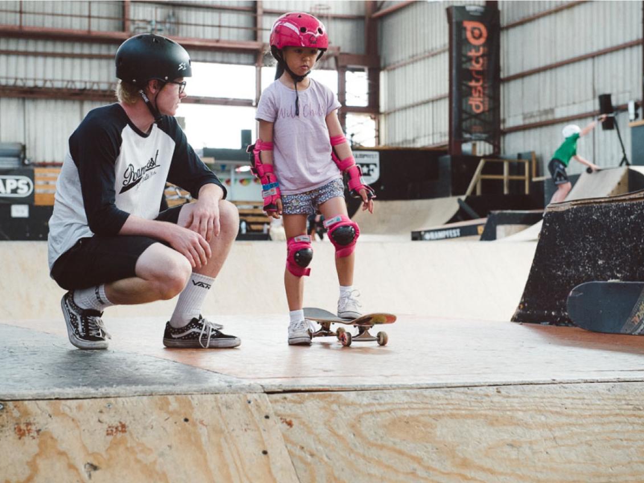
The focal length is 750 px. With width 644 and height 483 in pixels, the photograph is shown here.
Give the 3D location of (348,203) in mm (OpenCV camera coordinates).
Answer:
(746, -1072, 21003)

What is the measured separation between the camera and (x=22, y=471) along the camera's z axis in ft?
4.91

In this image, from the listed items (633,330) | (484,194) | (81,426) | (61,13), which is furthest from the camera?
(61,13)

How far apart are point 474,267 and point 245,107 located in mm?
19718

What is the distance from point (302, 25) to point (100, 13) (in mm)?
23926

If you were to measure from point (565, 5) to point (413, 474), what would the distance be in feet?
67.5

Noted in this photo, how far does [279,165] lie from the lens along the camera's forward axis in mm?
3312

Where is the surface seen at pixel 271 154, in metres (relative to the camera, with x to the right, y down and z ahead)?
(-0.22, -0.38, 3.31)

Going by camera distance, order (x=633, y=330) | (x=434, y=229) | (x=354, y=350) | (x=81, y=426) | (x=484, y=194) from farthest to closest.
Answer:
(x=484, y=194)
(x=434, y=229)
(x=633, y=330)
(x=354, y=350)
(x=81, y=426)

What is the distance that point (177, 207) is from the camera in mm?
2742

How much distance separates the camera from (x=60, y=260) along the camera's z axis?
2549 millimetres

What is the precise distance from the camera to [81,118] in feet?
79.7

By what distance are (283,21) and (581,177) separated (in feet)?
33.6

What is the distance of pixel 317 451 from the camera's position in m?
1.67

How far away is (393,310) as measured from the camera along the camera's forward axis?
603 centimetres

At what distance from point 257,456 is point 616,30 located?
1924 cm

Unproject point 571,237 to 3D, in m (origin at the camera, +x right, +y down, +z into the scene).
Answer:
(1.31, -0.02, 3.97)

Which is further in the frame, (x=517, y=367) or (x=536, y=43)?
(x=536, y=43)

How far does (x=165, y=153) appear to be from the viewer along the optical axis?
2.72m

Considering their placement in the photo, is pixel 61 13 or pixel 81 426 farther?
pixel 61 13

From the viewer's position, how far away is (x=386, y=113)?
27026mm

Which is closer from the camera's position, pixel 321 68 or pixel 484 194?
pixel 484 194

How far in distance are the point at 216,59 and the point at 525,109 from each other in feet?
34.2
